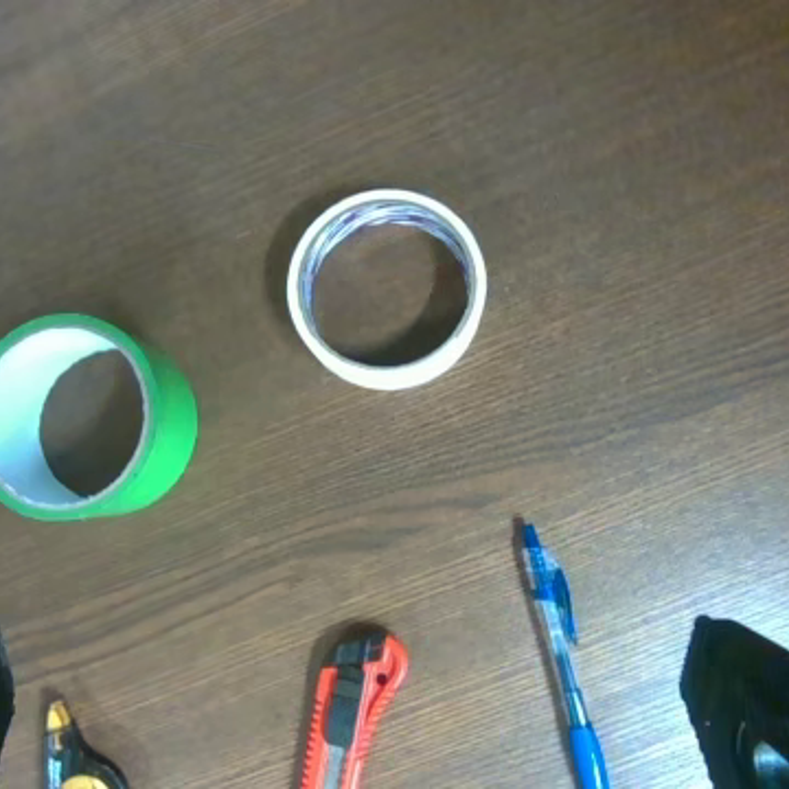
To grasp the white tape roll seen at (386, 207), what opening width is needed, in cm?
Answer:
8.9
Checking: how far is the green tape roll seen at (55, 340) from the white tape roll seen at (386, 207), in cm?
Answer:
16.5
